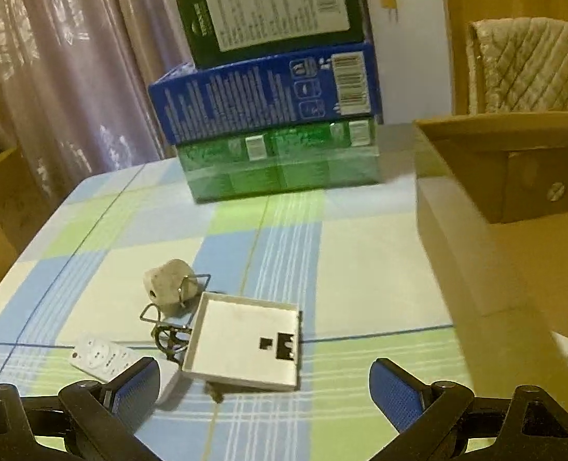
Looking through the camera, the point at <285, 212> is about 487 millimetres away.
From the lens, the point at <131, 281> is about 435 millimetres away.
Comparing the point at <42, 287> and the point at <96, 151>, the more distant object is the point at <96, 151>.
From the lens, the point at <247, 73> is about 431 millimetres away.
